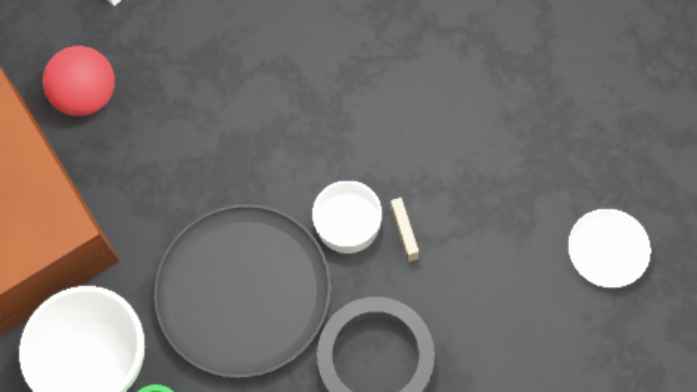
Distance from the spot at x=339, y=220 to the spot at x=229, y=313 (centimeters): 13
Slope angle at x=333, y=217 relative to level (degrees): 0
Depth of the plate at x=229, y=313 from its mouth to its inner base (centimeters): 1
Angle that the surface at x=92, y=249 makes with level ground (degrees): 90
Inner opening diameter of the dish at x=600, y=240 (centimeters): 7
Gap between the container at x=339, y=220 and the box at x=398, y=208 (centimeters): 1
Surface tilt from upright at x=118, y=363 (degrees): 90
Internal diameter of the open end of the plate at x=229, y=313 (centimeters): 15
